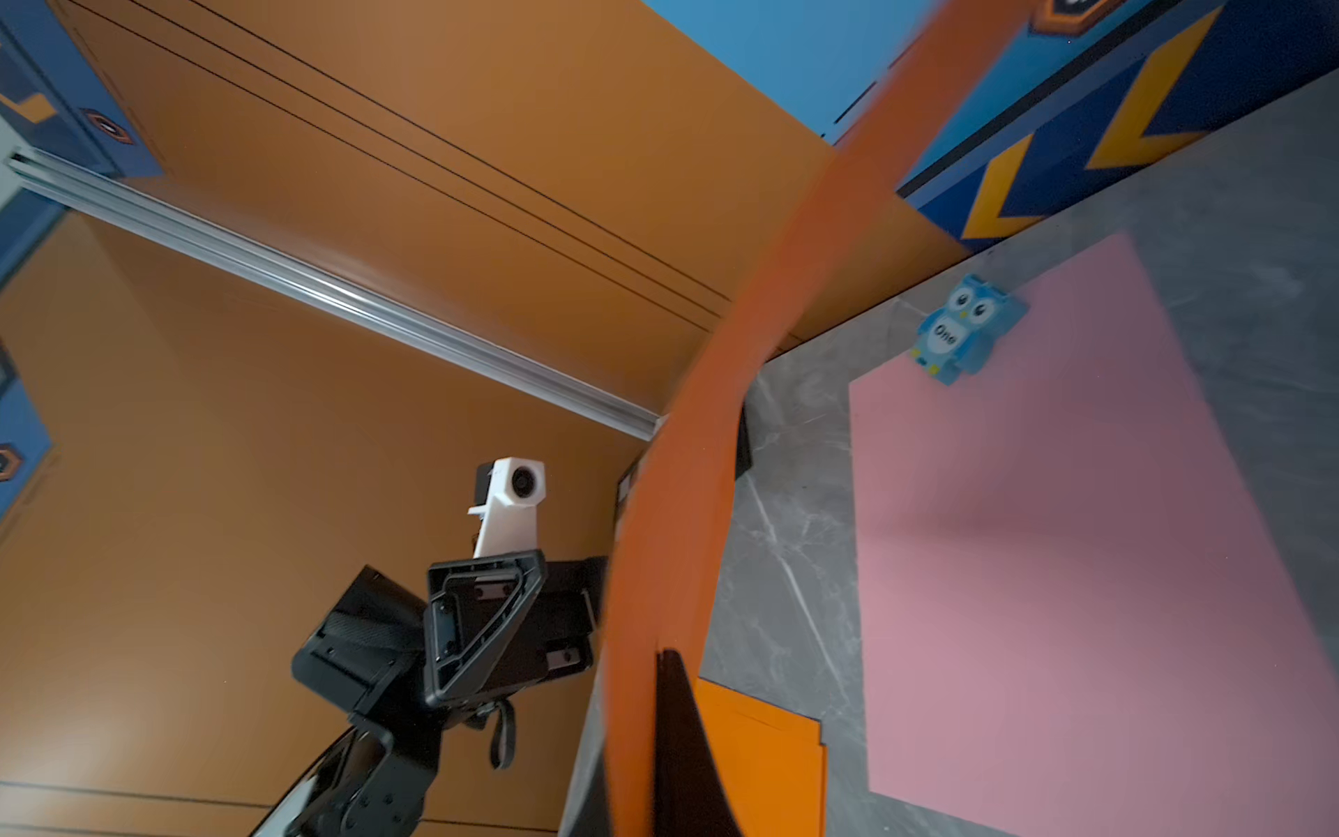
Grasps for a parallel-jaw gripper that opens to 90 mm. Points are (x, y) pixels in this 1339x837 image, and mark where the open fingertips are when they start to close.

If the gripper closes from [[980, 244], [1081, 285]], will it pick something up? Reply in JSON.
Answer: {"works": false, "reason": "misses"}

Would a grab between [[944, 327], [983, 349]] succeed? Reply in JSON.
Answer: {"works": false, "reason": "too_narrow"}

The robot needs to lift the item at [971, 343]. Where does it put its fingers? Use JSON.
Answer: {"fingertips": [[917, 375], [1007, 281]]}

